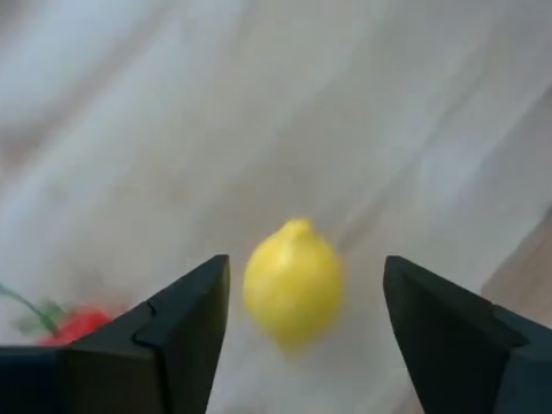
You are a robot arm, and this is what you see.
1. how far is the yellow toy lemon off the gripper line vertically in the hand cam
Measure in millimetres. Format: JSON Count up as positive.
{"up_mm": -25}
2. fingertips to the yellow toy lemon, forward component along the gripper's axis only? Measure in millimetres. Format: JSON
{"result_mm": 35}
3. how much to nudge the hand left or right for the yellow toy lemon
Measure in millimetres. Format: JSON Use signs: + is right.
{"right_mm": -6}
